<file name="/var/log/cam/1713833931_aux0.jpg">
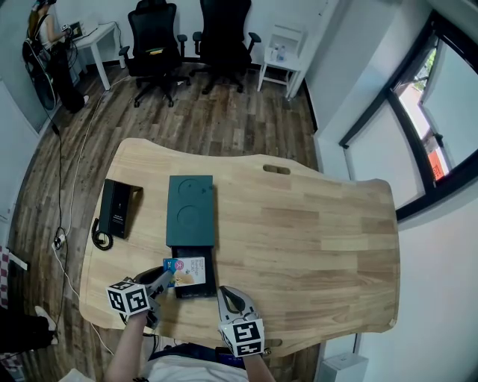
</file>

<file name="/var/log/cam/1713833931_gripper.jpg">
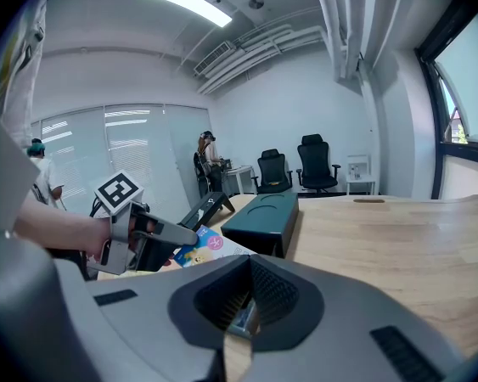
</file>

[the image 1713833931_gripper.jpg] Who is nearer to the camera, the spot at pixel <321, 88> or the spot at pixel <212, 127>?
spot at pixel <321, 88>
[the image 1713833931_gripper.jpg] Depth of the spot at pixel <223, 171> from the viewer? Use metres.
2.58
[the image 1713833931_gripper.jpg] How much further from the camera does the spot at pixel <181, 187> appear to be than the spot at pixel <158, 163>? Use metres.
0.38
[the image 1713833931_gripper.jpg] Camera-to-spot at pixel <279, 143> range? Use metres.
2.32
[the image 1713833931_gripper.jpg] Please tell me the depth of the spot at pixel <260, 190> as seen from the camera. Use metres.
2.09
